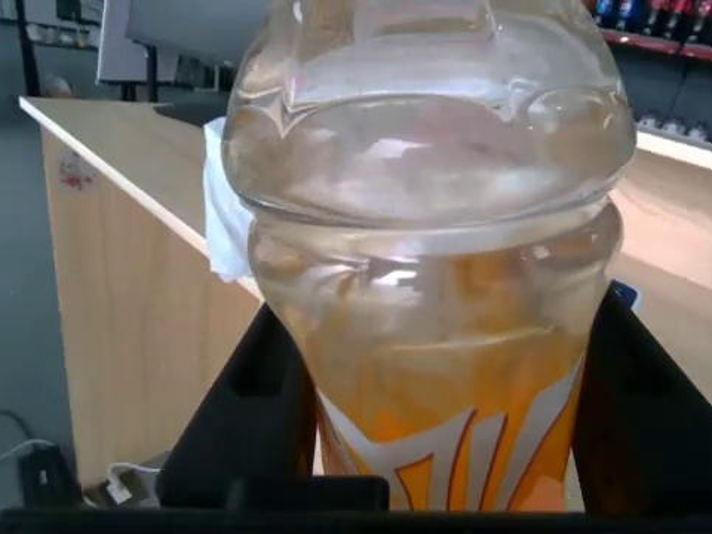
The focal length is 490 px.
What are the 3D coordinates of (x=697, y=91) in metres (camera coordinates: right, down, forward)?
(1.308, -0.675, 1.729)

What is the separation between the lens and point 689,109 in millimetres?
1759

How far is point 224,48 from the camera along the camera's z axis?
3.279ft

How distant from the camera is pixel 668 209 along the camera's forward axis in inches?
24.78

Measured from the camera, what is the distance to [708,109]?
171.8cm

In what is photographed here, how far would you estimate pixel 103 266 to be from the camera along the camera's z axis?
110.2cm

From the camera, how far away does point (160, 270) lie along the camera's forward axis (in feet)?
3.900

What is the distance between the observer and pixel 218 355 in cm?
141.0

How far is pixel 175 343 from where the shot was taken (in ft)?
4.301

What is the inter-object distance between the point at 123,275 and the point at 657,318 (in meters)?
1.063

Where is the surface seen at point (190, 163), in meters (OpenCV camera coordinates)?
(-0.232, -0.146, 0.709)

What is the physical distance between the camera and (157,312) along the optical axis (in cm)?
123.9

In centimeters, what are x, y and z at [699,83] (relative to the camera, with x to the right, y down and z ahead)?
(130.8, -70.1, 172.2)
